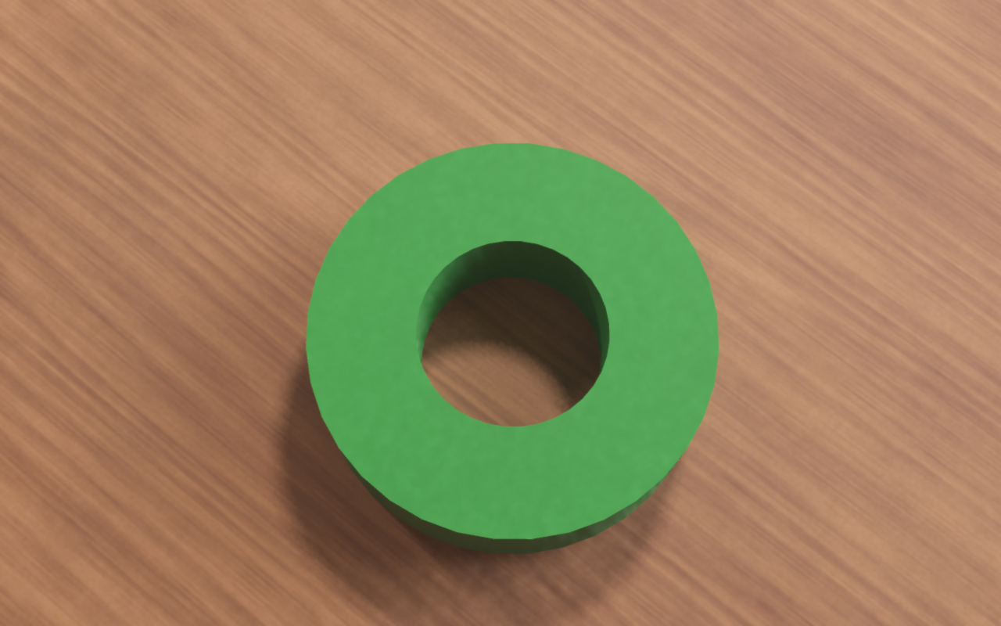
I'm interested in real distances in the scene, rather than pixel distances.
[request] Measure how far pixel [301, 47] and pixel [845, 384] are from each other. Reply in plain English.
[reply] The distance from pixel [301, 47] to pixel [845, 384] is 12.0 cm.
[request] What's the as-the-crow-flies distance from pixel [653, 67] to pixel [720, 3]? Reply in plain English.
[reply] Pixel [653, 67] and pixel [720, 3] sit about 2.0 cm from each other.
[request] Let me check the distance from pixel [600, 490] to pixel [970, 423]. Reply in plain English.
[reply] Between pixel [600, 490] and pixel [970, 423], the distance is 7.2 cm.
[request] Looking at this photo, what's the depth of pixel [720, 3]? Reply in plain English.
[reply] In camera coordinates, pixel [720, 3] has a depth of 25.6 cm.
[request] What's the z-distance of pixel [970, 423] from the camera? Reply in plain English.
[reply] The distance between the camera and pixel [970, 423] comes out to 23.1 cm.
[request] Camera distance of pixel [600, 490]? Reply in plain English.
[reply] Pixel [600, 490] has a depth from the camera of 20.8 cm.
